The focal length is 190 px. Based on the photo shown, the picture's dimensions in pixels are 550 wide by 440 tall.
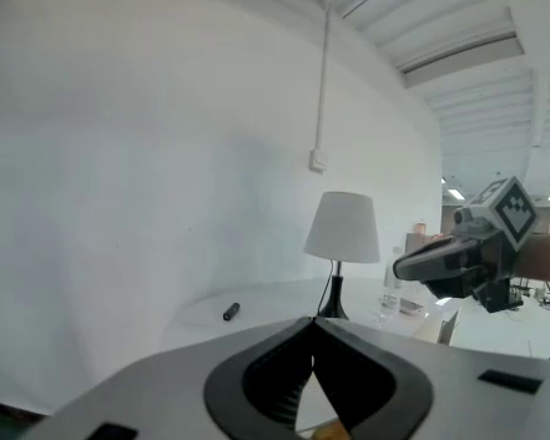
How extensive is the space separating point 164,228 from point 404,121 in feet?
6.02

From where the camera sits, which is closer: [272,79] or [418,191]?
[272,79]

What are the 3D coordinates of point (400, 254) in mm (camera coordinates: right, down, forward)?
(376, 106, 482)

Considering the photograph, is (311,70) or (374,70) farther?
(374,70)

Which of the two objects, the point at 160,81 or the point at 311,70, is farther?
the point at 311,70

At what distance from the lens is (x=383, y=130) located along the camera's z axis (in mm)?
1135

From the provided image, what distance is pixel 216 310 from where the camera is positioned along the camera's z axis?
1.764ft

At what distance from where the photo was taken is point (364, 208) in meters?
0.43

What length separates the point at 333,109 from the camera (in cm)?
93.4

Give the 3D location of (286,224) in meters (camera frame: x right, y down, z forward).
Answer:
(0.048, 0.022, 0.829)

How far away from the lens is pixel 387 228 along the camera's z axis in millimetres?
1155

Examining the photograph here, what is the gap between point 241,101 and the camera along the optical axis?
729mm

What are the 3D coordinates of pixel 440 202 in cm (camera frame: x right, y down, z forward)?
(187.7, -22.2, 164.7)

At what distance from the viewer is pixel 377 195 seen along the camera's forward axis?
1100 millimetres

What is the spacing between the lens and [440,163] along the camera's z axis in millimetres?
1655

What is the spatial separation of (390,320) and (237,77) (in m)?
1.09

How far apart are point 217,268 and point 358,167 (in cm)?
91.9

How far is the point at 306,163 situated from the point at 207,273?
2.091ft

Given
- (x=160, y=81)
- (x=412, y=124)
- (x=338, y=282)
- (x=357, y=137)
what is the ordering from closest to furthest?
(x=338, y=282), (x=160, y=81), (x=357, y=137), (x=412, y=124)

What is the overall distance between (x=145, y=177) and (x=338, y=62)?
4.028ft

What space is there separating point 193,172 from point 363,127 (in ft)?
3.30

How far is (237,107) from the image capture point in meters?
0.72

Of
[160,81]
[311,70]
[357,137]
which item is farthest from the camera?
[357,137]
